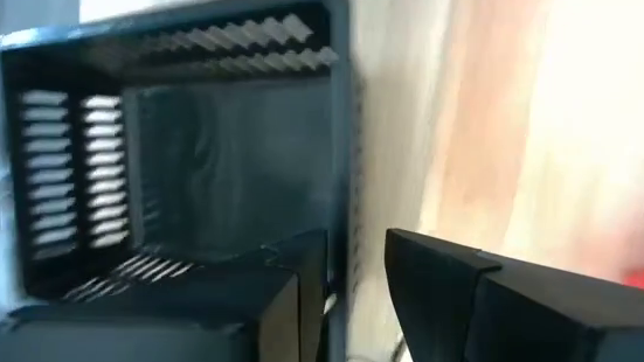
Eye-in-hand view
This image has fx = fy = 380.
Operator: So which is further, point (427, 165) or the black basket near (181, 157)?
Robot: black basket near (181, 157)
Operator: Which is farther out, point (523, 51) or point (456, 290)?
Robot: point (523, 51)
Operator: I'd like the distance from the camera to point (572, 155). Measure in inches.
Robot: 10.0
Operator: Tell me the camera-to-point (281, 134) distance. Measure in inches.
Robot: 12.8
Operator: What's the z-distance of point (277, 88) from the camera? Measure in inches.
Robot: 12.7
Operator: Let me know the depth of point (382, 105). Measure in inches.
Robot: 12.4
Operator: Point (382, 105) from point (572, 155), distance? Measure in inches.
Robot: 5.6
